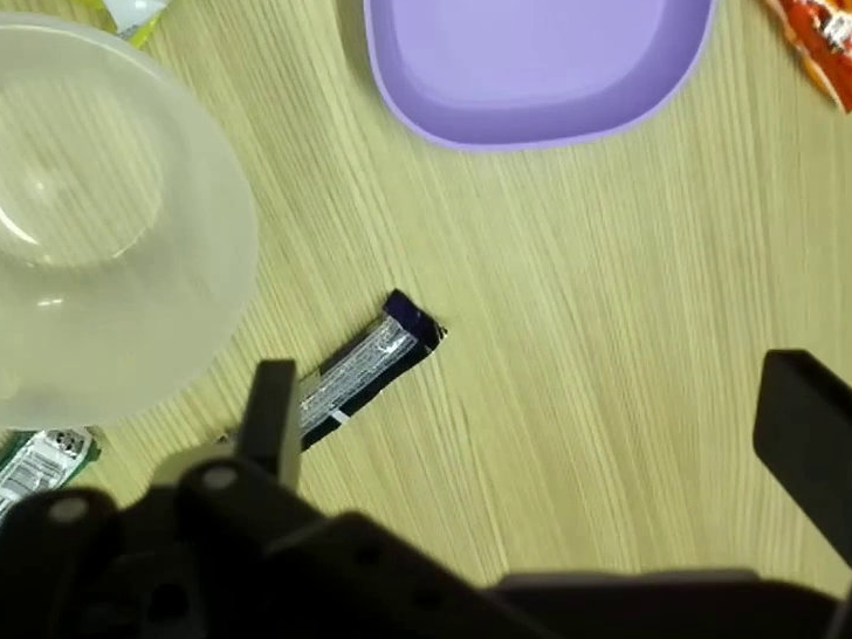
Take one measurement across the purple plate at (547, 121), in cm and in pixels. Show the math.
Physical span ≈ 18.3 cm
Edges: (364, 16), (713, 16)
Apparent span = 713 - 364 = 349 px
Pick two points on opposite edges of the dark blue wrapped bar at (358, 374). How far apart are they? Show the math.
Physical span ≈ 3.7 cm
Edges: (336, 352), (378, 393)
Apparent span = √((378 - 336)² + (393 - 352)²) = 59 px
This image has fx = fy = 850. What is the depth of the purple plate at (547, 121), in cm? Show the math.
Distance from the camera = focal length × physical span / apparent span = 850 × 18.3 / 349 = 44.6 cm
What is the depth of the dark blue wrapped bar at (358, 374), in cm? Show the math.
Distance from the camera = focal length × physical span / apparent span = 850 × 3.7 / 59 = 53.3 cm
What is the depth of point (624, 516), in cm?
64.6
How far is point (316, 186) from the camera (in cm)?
48.0
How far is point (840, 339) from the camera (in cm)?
60.1
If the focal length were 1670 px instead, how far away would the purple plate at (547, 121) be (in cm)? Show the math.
Distance from the camera = focal length × physical span / apparent span = 1670 × 18.3 / 349 = 87.6 cm
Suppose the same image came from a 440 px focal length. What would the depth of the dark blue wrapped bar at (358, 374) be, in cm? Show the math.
Distance from the camera = focal length × physical span / apparent span = 440 × 3.7 / 59 = 27.6 cm
